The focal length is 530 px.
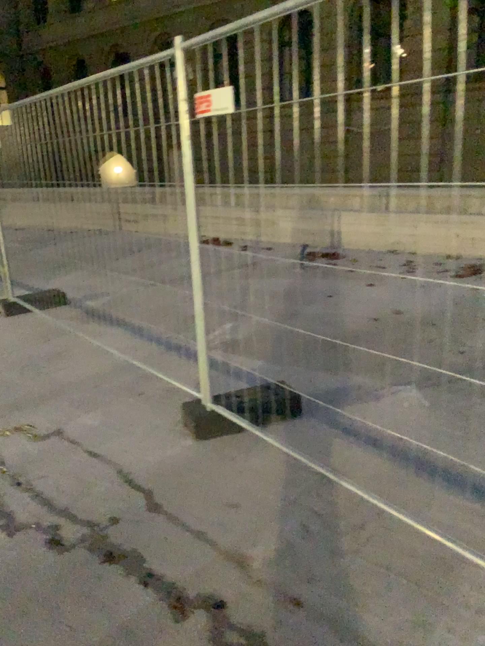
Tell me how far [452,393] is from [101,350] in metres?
2.63

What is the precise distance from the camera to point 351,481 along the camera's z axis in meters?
2.40

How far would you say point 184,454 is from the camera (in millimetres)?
2762

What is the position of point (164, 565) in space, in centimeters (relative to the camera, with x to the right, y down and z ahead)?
(-29, 94, 200)

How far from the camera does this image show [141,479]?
2.55m

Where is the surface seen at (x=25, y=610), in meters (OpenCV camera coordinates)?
(-0.74, 1.01, 1.83)

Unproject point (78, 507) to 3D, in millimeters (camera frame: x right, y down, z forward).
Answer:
(-725, 851, 2361)

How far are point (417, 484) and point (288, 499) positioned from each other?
0.58m

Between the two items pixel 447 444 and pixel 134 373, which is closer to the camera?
pixel 447 444

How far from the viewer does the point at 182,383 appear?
3539 millimetres

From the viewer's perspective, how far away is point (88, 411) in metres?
3.28

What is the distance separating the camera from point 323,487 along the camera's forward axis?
2.40 meters

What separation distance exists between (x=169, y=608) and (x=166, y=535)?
384mm

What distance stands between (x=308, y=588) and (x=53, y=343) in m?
3.33

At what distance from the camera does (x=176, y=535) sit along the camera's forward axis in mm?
2156

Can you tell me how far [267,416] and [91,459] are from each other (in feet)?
3.09

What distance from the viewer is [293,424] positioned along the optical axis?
254 cm

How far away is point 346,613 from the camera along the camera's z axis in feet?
5.72

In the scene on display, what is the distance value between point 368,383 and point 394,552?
5.08 ft
